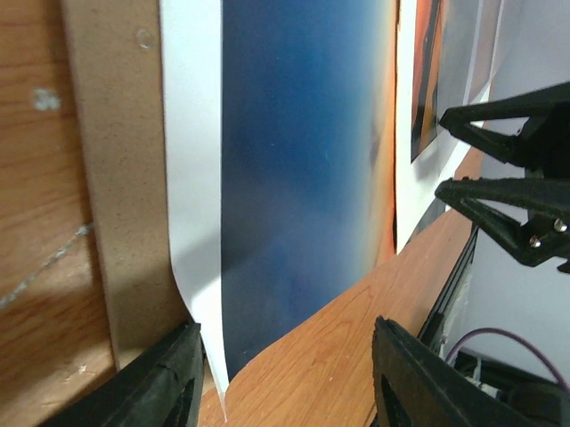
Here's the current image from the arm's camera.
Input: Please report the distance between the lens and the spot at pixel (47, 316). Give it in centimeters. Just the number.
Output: 6.8
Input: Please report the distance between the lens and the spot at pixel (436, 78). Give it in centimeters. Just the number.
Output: 22.4
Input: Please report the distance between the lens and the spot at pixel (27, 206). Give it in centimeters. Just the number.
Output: 6.1
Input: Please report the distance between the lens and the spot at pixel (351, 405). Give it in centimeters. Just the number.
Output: 23.1
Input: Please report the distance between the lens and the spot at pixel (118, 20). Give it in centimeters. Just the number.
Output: 6.6
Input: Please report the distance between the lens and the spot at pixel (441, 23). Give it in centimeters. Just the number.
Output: 20.8
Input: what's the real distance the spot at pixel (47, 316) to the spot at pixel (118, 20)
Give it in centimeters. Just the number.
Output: 5.9
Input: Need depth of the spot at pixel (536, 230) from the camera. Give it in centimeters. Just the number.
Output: 20.5
